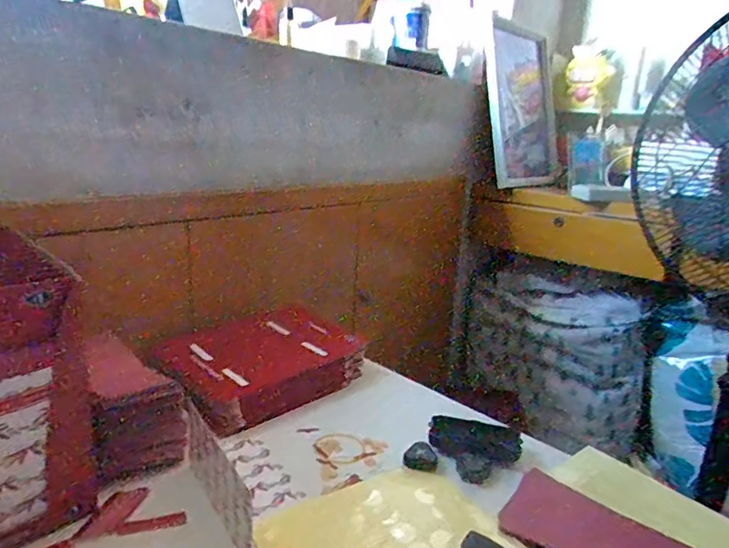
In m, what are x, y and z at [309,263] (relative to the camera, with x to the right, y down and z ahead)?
(-0.097, -0.019, 0.887)

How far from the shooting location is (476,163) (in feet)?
4.639

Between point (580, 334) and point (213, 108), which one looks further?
point (580, 334)

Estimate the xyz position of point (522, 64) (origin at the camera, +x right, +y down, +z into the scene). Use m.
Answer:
(0.500, -0.663, 1.593)

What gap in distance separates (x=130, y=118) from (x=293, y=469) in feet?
1.728

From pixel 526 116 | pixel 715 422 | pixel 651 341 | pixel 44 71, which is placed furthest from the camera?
pixel 526 116

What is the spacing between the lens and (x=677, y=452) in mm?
1342

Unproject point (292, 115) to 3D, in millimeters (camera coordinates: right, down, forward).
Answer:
(-135, -297, 946)

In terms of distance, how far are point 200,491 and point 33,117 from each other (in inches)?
20.01

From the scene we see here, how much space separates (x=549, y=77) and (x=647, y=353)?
2.881ft

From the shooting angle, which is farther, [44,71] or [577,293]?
[577,293]

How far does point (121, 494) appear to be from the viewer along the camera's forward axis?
0.522 m

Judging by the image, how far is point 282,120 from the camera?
3.062ft

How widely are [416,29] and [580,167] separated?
632 mm

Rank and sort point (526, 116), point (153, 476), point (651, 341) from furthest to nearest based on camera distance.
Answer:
point (526, 116)
point (651, 341)
point (153, 476)

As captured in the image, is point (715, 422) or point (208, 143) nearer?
point (208, 143)

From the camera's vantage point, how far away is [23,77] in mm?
624

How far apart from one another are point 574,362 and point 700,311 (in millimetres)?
332

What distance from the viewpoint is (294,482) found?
549 mm

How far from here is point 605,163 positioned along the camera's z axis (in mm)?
1433

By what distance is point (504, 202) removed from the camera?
4.650 ft

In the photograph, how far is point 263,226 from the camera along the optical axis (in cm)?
85.5

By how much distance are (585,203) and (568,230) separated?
11.7 centimetres
